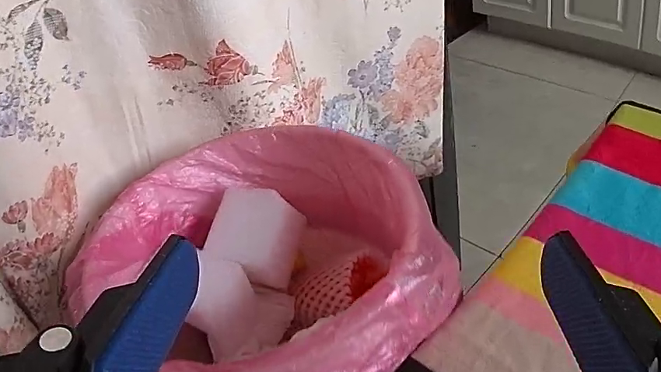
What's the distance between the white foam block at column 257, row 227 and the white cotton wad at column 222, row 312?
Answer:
~7.5 centimeters
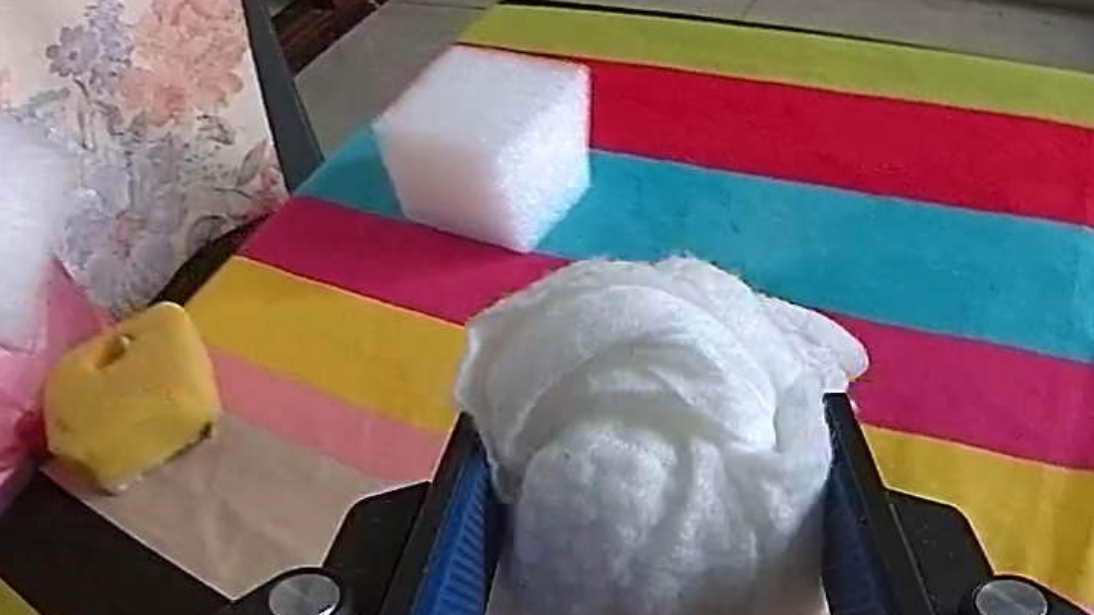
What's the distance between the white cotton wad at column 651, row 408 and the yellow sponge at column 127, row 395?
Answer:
~26.3 centimeters
